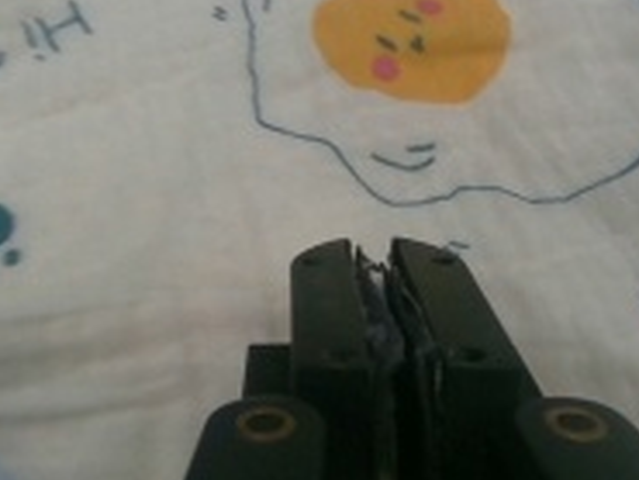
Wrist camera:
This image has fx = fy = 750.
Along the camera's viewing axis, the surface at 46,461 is 12cm out.
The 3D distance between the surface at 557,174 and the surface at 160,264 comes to 7cm.
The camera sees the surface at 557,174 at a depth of 13cm.
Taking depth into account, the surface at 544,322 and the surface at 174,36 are 9cm apart.
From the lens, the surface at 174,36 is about 16cm away.
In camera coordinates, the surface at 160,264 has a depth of 13cm.
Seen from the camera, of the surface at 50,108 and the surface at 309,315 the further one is the surface at 50,108.
